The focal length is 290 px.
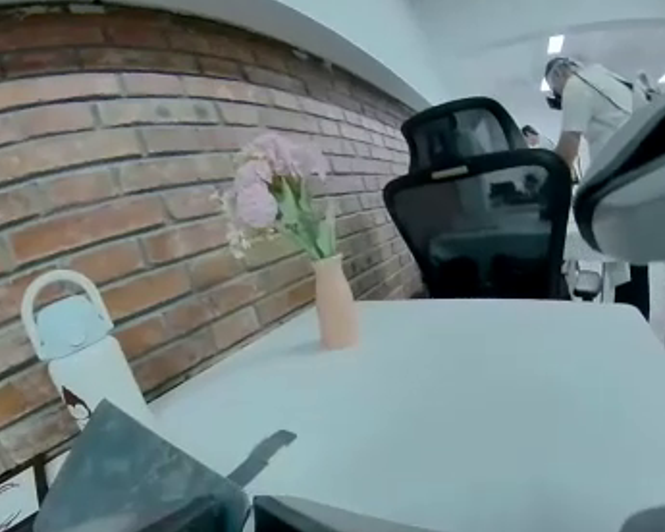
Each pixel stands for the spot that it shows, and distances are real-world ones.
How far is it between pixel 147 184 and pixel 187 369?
305 millimetres

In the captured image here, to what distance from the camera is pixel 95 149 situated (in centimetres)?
33.7

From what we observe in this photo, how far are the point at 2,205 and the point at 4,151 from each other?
79mm

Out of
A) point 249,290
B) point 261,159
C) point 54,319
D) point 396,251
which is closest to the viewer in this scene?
point 54,319

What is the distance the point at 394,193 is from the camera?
925 millimetres

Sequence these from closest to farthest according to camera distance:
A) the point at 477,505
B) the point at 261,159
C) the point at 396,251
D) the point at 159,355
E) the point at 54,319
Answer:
the point at 477,505 < the point at 54,319 < the point at 261,159 < the point at 159,355 < the point at 396,251

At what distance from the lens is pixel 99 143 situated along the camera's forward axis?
344 millimetres

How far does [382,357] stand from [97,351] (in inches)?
13.11

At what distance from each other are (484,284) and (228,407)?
2.735 ft

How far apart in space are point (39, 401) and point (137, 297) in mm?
201

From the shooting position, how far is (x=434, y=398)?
26.3cm

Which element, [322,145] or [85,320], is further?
[322,145]

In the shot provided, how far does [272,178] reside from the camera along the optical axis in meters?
0.318

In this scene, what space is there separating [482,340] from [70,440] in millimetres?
555

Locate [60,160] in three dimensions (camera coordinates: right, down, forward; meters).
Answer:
(-0.344, -0.175, 0.293)

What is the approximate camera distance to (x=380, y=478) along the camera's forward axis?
0.172 meters

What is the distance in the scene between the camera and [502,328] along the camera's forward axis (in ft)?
1.277

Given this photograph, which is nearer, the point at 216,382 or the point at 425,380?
the point at 425,380

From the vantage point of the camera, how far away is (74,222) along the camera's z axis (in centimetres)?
29.6

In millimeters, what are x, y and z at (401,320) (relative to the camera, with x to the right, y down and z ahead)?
(114, 85, 484)

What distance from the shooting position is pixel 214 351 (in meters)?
0.448

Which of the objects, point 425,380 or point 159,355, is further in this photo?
point 159,355

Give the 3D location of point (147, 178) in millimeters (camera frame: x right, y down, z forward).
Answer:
(-271, -154, 401)
